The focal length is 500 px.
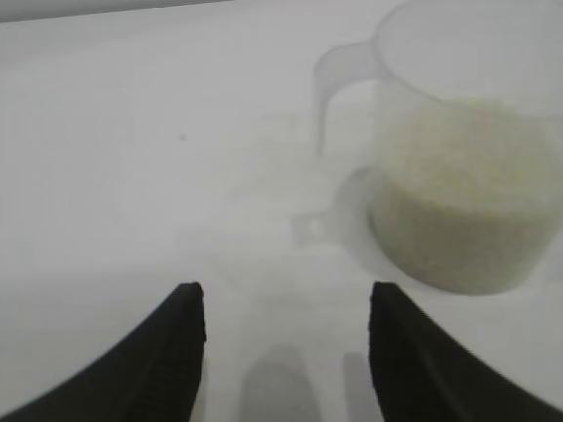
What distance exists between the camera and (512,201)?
0.426 feet

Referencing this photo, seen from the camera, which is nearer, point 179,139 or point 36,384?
point 36,384

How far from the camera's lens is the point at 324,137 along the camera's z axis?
23.5 centimetres

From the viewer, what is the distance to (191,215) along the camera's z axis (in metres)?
0.204

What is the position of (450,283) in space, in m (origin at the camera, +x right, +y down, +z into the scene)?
(0.057, 0.024, 0.168)

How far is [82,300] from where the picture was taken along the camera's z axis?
179mm

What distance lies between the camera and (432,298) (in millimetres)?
172

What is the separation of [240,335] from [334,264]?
0.142 ft

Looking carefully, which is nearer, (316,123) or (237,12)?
(316,123)

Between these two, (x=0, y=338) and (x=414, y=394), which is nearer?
(x=414, y=394)

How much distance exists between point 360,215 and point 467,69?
6.6 centimetres

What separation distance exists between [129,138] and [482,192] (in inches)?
6.64

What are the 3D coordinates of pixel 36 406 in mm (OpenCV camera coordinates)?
(-34, 27, 72)

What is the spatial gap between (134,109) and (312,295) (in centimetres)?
14.3

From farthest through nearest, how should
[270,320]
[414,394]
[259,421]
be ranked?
[270,320] → [259,421] → [414,394]

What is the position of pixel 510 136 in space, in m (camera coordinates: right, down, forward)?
(0.053, -0.017, 0.115)

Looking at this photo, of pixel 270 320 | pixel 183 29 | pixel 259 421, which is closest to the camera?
pixel 259 421

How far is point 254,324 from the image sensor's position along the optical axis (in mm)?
169

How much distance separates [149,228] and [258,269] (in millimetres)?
49

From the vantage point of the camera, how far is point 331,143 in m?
0.232

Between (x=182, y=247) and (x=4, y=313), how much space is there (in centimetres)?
6.4

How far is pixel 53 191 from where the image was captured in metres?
0.218

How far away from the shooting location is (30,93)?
0.271m
